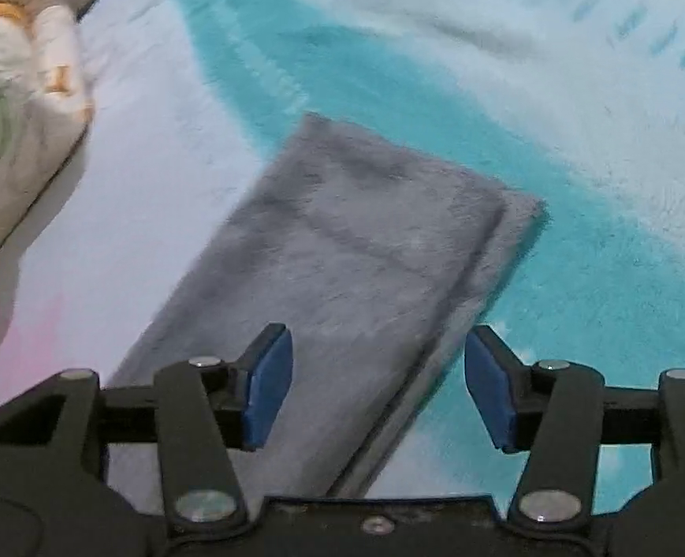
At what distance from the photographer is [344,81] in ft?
1.07

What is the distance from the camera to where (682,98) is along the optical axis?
7.79 inches

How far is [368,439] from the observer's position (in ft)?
0.69

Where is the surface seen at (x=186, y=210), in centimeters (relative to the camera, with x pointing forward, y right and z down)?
(35.9, -9.8, -4.1)

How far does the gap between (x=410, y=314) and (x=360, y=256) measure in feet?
0.13

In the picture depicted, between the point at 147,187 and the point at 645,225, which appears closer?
the point at 645,225

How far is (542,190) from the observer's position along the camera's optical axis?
218 mm

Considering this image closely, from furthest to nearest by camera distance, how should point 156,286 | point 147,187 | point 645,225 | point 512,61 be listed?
point 147,187
point 156,286
point 512,61
point 645,225

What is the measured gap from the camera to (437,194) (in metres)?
0.24

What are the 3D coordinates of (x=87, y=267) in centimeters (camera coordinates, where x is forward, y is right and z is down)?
(40.8, -18.9, -0.4)

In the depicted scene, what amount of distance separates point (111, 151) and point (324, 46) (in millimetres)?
234

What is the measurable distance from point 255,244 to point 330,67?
129mm

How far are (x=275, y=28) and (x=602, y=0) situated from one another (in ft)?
0.82

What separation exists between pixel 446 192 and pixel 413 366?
0.244 ft

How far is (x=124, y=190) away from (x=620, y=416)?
415mm

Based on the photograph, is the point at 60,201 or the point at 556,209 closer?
the point at 556,209

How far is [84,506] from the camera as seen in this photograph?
2.26 inches

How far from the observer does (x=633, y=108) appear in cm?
20.9

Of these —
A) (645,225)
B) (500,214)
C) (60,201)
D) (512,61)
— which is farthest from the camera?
(60,201)

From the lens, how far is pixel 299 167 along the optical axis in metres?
0.30

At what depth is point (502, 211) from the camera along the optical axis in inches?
8.67

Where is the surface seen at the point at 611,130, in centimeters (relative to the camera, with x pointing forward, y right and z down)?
(21.2, 10.7, -5.7)

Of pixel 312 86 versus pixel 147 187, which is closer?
pixel 312 86
